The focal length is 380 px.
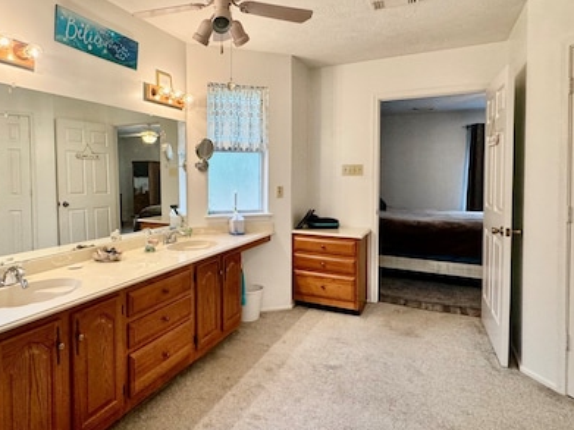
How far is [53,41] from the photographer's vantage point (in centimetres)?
195

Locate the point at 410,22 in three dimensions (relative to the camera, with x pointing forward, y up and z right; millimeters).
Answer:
(3092, 1526, 931)

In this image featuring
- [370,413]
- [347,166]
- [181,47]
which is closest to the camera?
[370,413]

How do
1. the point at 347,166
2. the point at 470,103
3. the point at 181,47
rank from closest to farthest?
the point at 181,47 < the point at 347,166 < the point at 470,103

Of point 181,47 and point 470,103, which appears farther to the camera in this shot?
point 470,103

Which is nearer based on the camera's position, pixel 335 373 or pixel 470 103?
pixel 335 373

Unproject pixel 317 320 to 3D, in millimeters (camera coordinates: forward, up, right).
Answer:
(3705, -954, 231)

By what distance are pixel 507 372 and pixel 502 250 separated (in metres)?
0.81

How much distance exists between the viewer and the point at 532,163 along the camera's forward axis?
2.80 meters

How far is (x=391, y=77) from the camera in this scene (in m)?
4.02

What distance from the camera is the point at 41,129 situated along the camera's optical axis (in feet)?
6.37

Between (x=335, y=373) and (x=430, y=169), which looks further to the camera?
(x=430, y=169)

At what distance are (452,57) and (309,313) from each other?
280 centimetres

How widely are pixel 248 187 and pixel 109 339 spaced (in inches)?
86.7

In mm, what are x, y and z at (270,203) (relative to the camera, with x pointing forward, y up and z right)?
(3745, 128, -195)

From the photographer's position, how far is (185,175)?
3267 millimetres

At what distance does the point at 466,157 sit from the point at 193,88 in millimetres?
5327

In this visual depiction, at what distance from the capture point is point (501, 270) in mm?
3045

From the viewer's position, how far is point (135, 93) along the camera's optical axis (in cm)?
264

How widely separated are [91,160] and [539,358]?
3.17 m

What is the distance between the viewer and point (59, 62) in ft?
6.54

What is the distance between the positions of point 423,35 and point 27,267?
3512 millimetres

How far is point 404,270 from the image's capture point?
17.5 feet
